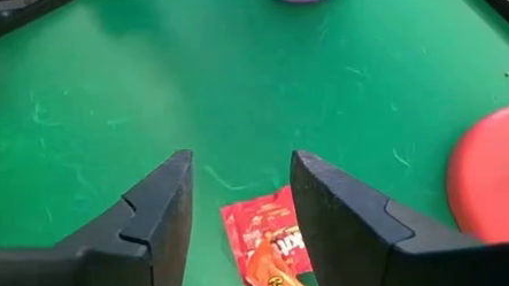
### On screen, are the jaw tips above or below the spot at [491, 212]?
In the image, the jaw tips are above the spot at [491, 212].

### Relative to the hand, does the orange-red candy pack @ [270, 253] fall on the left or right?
I'm going with right.

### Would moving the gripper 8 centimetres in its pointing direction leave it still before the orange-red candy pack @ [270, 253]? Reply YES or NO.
YES

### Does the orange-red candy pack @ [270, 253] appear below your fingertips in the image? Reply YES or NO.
YES.

